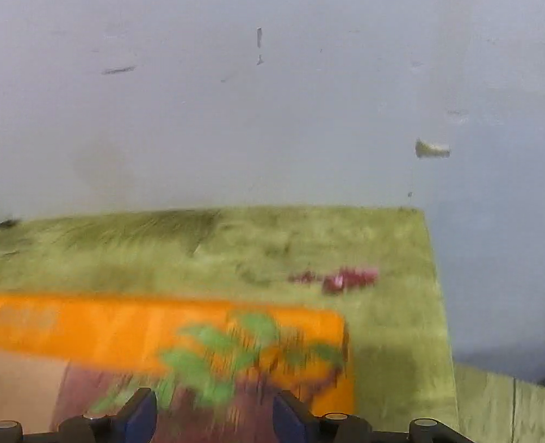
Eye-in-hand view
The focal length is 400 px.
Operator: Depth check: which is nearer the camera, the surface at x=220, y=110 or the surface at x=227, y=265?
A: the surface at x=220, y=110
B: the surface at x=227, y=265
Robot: A
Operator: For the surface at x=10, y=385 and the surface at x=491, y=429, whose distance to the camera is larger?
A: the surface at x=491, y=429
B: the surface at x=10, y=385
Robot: A
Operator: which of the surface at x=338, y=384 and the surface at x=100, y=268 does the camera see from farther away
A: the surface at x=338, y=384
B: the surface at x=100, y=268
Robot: B
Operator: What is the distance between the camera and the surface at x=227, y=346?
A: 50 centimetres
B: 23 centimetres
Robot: B
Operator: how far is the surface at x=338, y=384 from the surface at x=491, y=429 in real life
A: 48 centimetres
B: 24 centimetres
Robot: A
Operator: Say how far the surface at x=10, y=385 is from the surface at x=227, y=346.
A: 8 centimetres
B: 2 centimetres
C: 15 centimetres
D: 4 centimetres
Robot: C
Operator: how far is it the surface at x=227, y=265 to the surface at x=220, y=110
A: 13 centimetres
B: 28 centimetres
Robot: A
